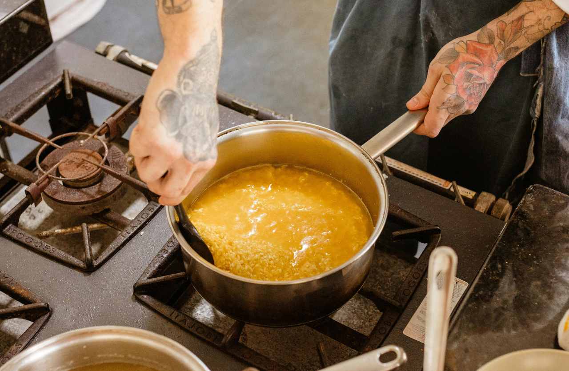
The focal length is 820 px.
Depth to the burner cap at 80,167, please. Roughly is fine. 40 inches
How much is the distance from the pot rim at 308,279 to the burner cap at 80,167? Roughly is fine. 15 inches
Is it the pot rim at 308,279 or pixel 462,247 that's closer to the camera? The pot rim at 308,279
Which is at less depth: pixel 431,160 or pixel 545,4? Pixel 545,4
What's the depth of pixel 14,258 in this frame? Roughly is fine. 38 inches
